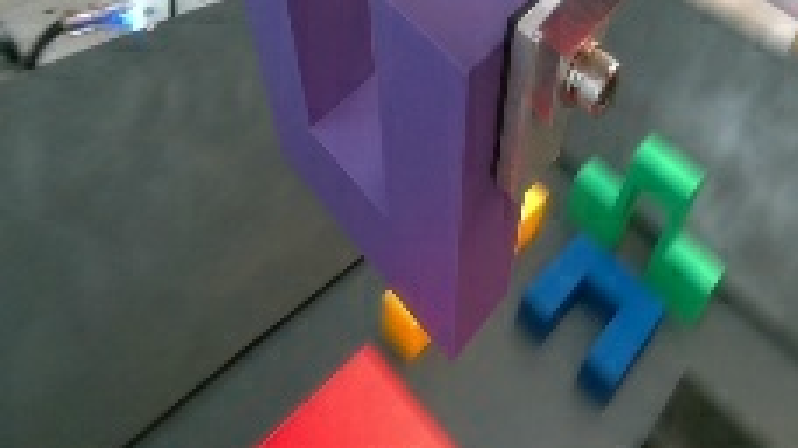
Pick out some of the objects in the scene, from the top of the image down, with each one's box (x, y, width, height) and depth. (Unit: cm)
1. green plastic block: [620, 136, 84, 102]; 52.2 cm
2. green plastic block: [567, 158, 59, 90]; 58.8 cm
3. yellow block: [514, 182, 36, 70]; 56.0 cm
4. blue U-shaped block: [518, 234, 147, 168]; 52.9 cm
5. green plastic block: [644, 234, 80, 88]; 53.5 cm
6. yellow block: [382, 290, 48, 70]; 47.0 cm

